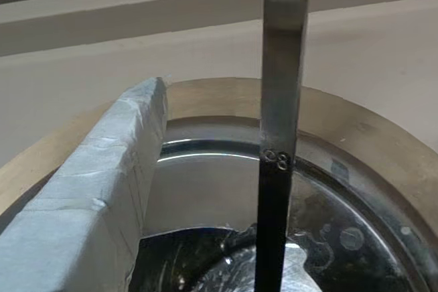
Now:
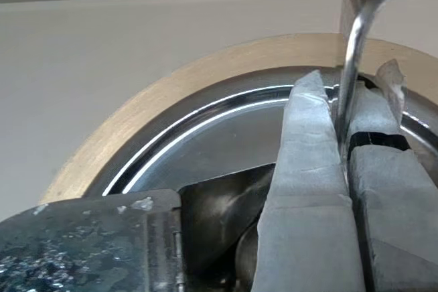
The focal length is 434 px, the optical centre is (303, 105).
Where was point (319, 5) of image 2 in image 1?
[197, 45]
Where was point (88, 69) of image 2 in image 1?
out of view
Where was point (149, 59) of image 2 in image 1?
[12, 130]
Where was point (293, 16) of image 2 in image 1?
[170, 61]
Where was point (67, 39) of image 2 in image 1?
out of view
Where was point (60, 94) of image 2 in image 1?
out of view
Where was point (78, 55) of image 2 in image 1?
out of view
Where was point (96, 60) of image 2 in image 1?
out of view
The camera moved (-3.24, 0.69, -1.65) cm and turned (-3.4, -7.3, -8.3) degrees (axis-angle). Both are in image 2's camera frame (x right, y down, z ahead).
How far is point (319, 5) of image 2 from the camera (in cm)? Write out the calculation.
Match in image 1: (197, 45)
Lens distortion: small
Corrected for the turn = (197, 45) rotated by (3.4, 7.3, 8.3) degrees = (265, 10)
Shift in x = 265 - 319 = -54 px
Pixels from centre = 265 - 303 = -38 px
Depth = (focal length × move right - pixels from centre × move ahead) / shift = (434 × (-3.24) - (-38) × (-1.65)) / (-54) = (-1406.16 - 62.7) / (-54) = -1468.86 / (-54) = 27.2 cm
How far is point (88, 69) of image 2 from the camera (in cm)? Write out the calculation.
Match in image 1: out of view, so can't triangulate
Depth ≈ 28.2 cm
